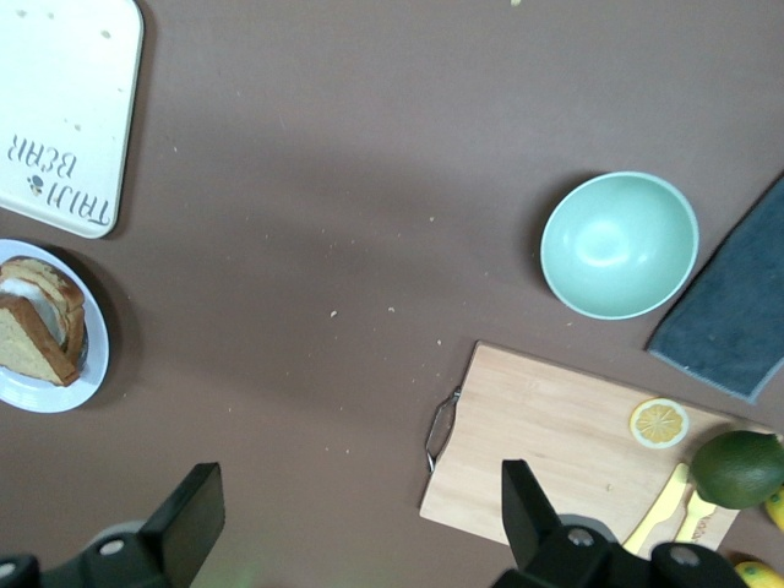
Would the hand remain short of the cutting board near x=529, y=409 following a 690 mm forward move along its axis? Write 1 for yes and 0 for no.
0
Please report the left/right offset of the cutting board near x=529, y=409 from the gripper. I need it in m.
Right: 0.162 m.
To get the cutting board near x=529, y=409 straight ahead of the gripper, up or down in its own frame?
Down.
